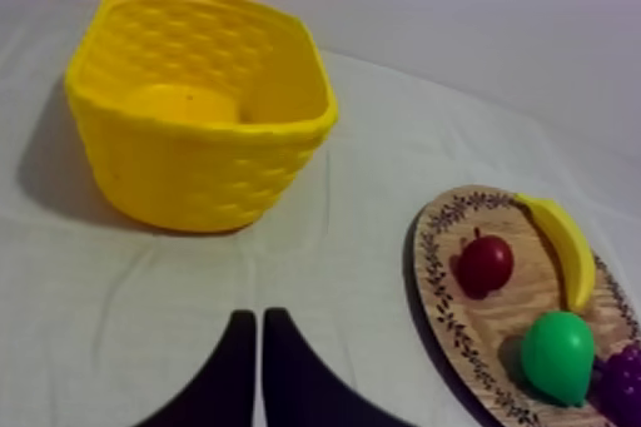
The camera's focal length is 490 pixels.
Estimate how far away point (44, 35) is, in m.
0.584
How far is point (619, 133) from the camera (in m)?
0.764
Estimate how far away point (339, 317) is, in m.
0.361
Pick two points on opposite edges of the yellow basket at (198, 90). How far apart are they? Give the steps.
Real size ≈ 18.0 cm
Edges: (74, 115), (336, 115)
Size in pixels = 336 - 74 = 262 px
